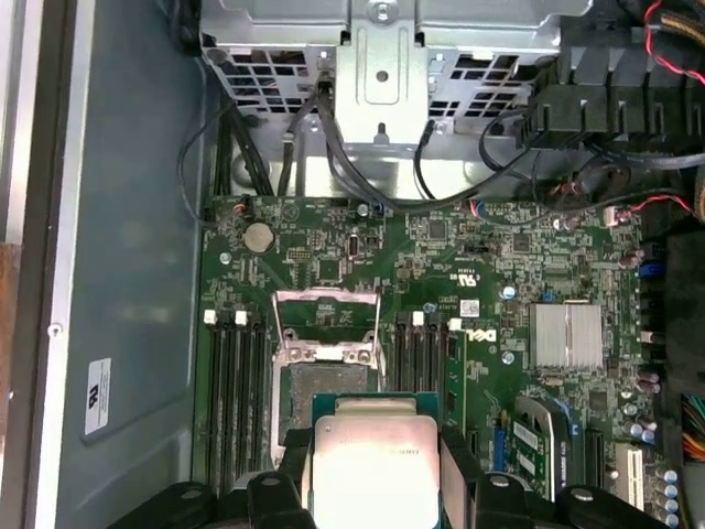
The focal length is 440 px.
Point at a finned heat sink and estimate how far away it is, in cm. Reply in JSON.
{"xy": [567, 334], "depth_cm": 28.5}
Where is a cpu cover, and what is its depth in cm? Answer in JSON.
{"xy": [327, 322], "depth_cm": 29.7}
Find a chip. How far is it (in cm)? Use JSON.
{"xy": [375, 468], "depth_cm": 14.6}
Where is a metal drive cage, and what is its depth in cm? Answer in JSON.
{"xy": [380, 66], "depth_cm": 22.7}
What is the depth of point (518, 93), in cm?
27.5
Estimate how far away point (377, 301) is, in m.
0.295
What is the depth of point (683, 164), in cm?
21.8
